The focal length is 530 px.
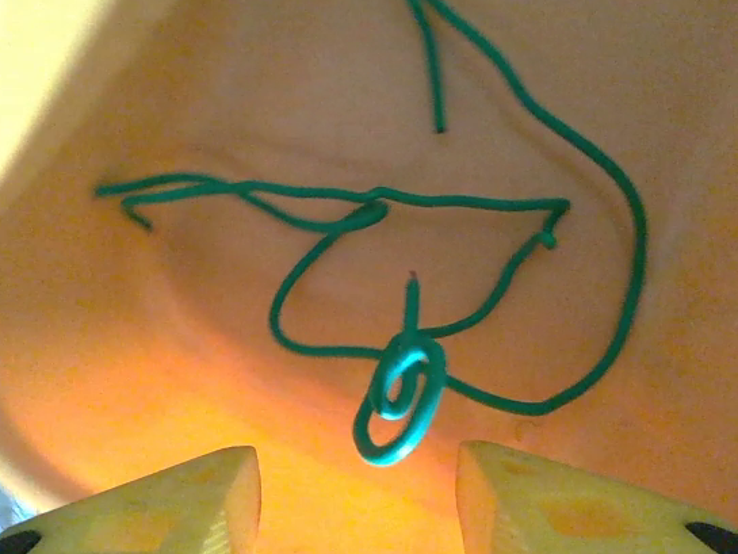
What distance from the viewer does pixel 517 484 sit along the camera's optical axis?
2.94 inches

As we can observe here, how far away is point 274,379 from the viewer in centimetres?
15.3

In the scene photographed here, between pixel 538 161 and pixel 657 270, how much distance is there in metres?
0.040

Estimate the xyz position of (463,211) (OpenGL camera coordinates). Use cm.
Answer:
(2.5, 1.7, -14.3)

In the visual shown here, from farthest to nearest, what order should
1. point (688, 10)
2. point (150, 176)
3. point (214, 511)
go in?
1. point (150, 176)
2. point (688, 10)
3. point (214, 511)

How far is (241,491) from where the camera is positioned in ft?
0.264

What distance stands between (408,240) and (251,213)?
0.153 feet

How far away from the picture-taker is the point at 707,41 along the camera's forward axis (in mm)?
131

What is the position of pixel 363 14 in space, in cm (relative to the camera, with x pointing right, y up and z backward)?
(-0.2, 7.4, -14.7)

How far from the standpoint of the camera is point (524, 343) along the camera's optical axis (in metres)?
0.141

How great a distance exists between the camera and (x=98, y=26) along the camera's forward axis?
4.83 inches

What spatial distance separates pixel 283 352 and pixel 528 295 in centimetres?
7.0

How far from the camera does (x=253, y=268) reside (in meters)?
0.154

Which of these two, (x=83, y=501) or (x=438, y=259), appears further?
(x=438, y=259)

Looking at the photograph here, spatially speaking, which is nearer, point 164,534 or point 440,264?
point 164,534

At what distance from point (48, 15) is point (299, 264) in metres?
0.083

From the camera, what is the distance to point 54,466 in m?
0.112
